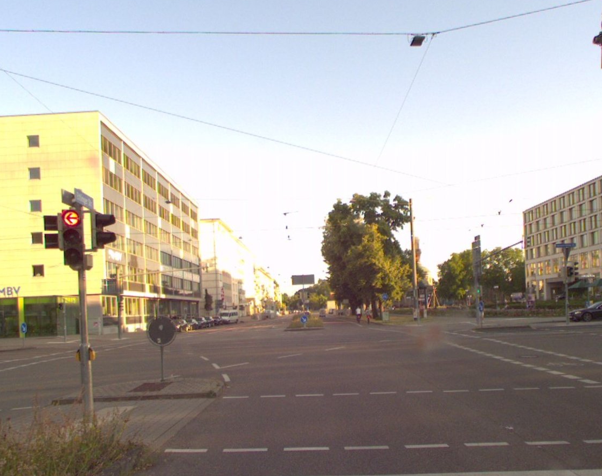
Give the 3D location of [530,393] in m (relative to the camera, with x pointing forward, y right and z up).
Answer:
(9.05, 4.11, -2.75)

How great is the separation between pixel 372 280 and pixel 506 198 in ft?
137

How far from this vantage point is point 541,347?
17.0 m

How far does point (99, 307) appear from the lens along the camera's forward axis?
53.3m

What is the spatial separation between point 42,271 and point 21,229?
6.02 metres

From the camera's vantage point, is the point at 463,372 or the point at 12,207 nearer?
the point at 463,372

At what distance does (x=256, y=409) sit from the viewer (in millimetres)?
8175

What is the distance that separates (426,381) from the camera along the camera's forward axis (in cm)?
1094

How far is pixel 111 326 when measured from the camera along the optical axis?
56.1 metres

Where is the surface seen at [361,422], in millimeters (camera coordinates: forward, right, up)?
(7012, 850, -2535)

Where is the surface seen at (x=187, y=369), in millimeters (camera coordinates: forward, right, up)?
(14654, -3238, -3745)

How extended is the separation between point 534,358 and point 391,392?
6928mm

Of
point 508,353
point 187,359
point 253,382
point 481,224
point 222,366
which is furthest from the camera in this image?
point 481,224

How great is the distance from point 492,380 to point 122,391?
7.69m

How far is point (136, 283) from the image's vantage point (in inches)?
2527

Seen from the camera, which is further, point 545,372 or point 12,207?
point 12,207

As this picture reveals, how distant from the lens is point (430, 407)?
8082mm

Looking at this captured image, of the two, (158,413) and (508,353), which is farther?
(508,353)

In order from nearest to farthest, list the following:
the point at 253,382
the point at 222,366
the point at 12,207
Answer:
the point at 253,382
the point at 222,366
the point at 12,207

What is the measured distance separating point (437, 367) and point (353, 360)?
2954 millimetres

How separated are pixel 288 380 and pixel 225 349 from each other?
434 inches

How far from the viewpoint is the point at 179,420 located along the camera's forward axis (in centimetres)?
734

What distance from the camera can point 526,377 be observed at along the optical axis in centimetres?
1105
